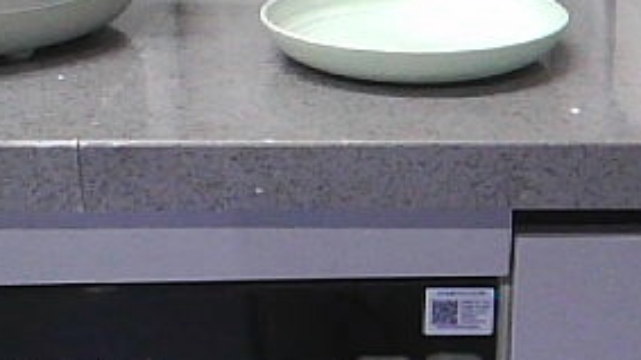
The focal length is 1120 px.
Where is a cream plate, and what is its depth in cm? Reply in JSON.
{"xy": [372, 30], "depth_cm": 77.0}
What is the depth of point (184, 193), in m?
0.59
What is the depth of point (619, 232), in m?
0.62
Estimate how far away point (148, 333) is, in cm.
63.7
